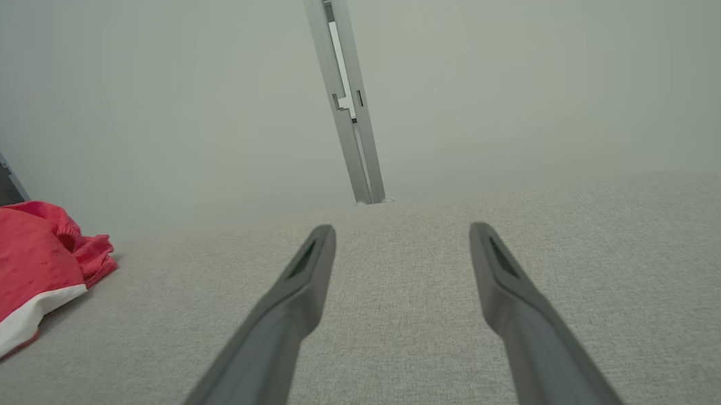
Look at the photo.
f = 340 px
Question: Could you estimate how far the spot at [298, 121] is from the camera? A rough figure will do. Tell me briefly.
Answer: Looks like 79 centimeters.

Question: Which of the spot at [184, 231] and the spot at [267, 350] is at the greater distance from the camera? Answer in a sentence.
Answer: The spot at [184, 231] is deeper.

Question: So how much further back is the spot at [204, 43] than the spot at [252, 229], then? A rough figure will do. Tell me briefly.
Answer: 23 centimeters farther.

